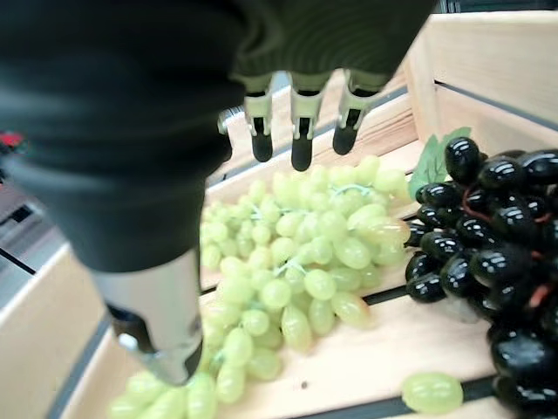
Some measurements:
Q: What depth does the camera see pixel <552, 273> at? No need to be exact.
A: 4 in
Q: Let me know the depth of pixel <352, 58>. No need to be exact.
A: 3 in
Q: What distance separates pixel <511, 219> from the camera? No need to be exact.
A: 5 in
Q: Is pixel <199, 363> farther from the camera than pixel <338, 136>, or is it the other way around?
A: pixel <338, 136>
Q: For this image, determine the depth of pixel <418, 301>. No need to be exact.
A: 6 in
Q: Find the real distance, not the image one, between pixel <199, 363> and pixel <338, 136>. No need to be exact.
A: 5 in
